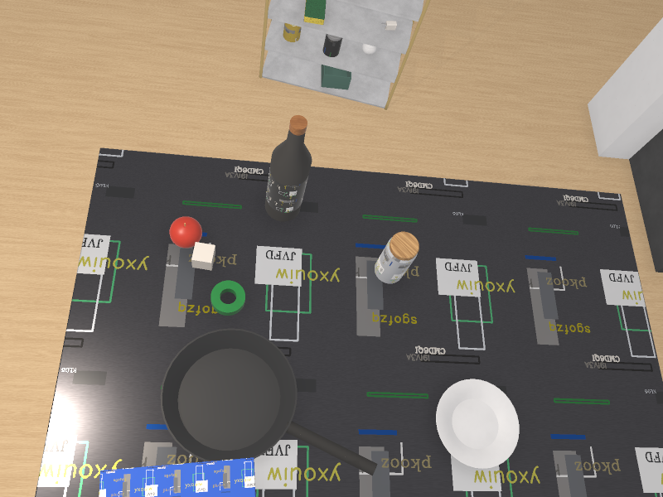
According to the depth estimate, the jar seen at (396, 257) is 116.4 centimeters from the camera.
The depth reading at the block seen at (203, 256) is 119.3 centimeters.
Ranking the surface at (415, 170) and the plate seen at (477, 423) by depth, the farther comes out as the surface at (415, 170).
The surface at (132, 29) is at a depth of 249.8 centimeters.
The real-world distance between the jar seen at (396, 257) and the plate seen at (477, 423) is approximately 35.9 centimeters.
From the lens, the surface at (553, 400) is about 123.0 centimeters away.
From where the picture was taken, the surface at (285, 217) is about 127.9 centimeters away.
